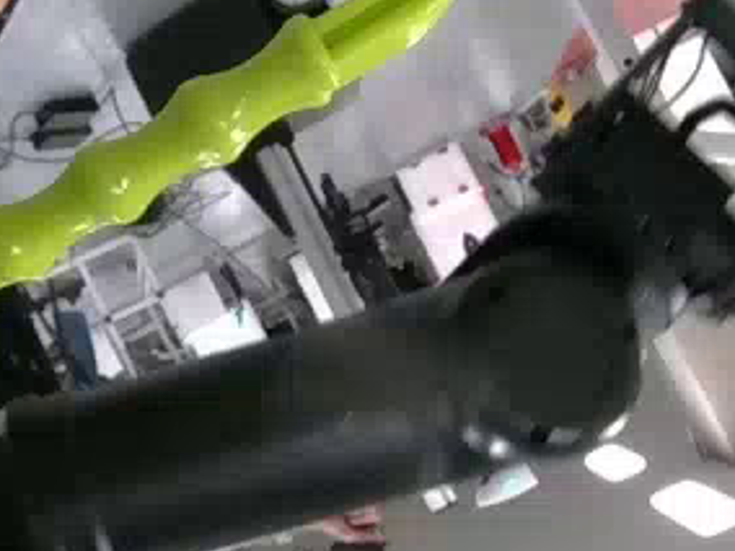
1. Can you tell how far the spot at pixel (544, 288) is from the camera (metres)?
0.388 m
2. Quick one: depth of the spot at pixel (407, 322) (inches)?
14.8 in
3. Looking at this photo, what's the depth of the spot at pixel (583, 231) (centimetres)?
42.5 cm
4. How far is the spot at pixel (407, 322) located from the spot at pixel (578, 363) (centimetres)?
6.2 cm
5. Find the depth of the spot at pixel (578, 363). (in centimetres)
37.7 cm
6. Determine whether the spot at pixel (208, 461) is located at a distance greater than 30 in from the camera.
No
